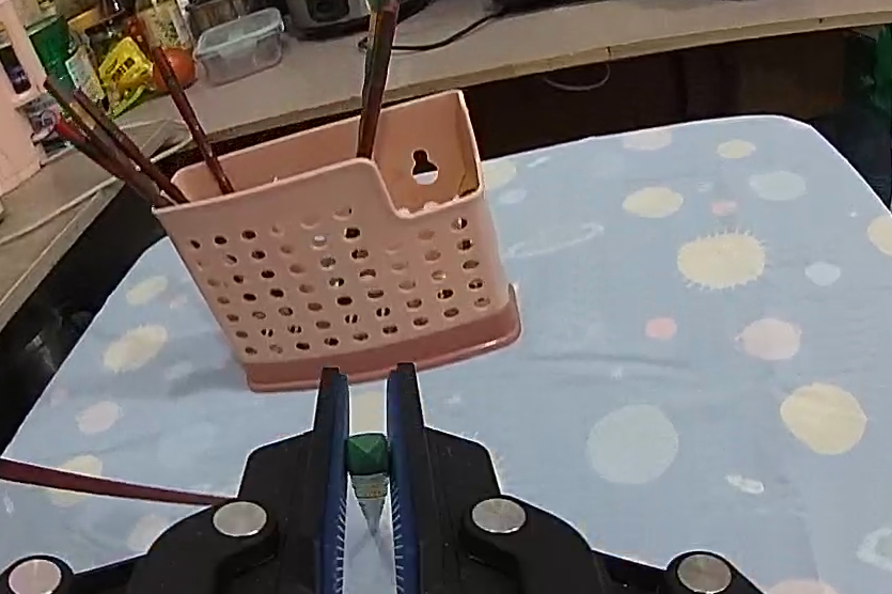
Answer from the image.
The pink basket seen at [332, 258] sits 37.1 centimetres from the camera.
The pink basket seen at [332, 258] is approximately 17.9 centimetres in width.
